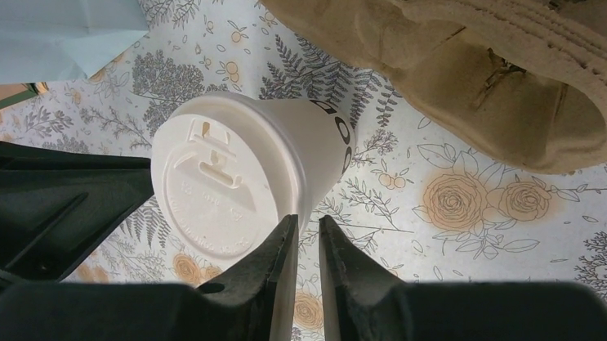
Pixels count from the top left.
Which way along the left-right axis of the frame is the cup @ 252,156 from the hand?
Left
Horizontal direction for moving the pale-blue paper bag @ 47,26 to the cup @ 252,156? (left/right)
Right
Can you tell if your hand is to the left of the lid @ 213,193? Return a boolean.
False
Does sliding the cup @ 252,156 across to the pale-blue paper bag @ 47,26 bring it closer to the camera or take it farther from the camera?
Farther
Looking at the picture, is the pale-blue paper bag @ 47,26 down or up from the cup @ 252,156? Just say which.
Up
Direction in the image for moving the lid @ 213,193 to the pale-blue paper bag @ 47,26? Answer up or down.
Up
Will moving the gripper forward by 1.3 inches overshoot the lid @ 213,193 at the fingertips? Return a boolean.
True
